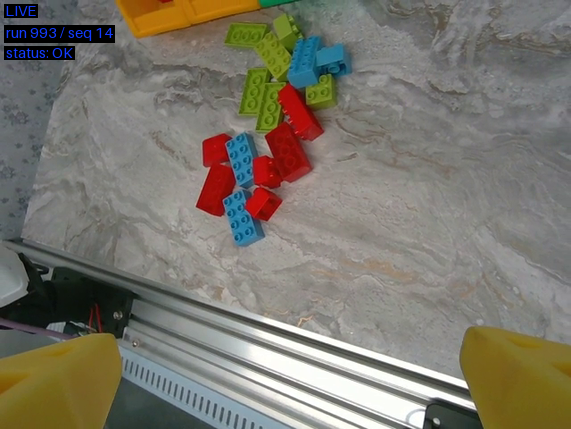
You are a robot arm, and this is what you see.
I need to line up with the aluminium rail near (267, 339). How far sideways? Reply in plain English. Maybe 2.2cm to the left.
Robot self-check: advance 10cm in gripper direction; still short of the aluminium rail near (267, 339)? yep
